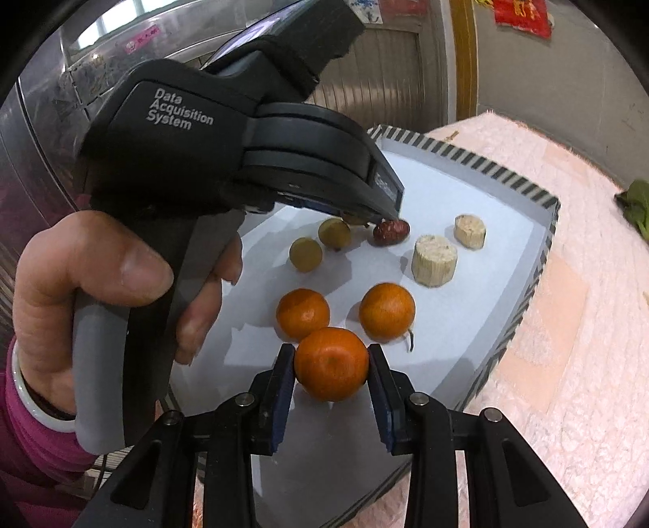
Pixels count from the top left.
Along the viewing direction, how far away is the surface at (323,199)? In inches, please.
3.3 in.
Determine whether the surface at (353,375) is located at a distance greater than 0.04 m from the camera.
Yes.
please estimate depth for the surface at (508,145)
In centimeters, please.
27.9 cm.
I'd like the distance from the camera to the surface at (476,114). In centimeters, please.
51.3 cm.
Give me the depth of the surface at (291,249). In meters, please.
0.179 m.
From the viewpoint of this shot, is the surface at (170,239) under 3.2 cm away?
No.
